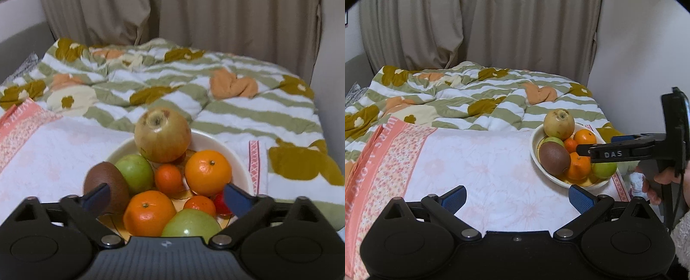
The bowl seen at x=240, y=162 and the spot at x=242, y=96: which one is nearer to the camera?

bowl seen at x=240, y=162

Depth order question: does the spot at x=208, y=216 come after the spot at x=122, y=31 going away from the camera? Yes or no?

No.

Determine whether the spot at x=90, y=96 or the spot at x=18, y=172 is closer to the camera.

spot at x=18, y=172

what depth is the spot at x=153, y=229 at
In inches, please. Leave out the unit.

6.7

In the actual world, the bowl seen at x=240, y=162 is how far from the spot at x=18, y=172, in inches? Leave out the unit.

15.4

Need depth of the spot at x=47, y=94 from the camera. In inches, please. Leave out the unit.

31.6

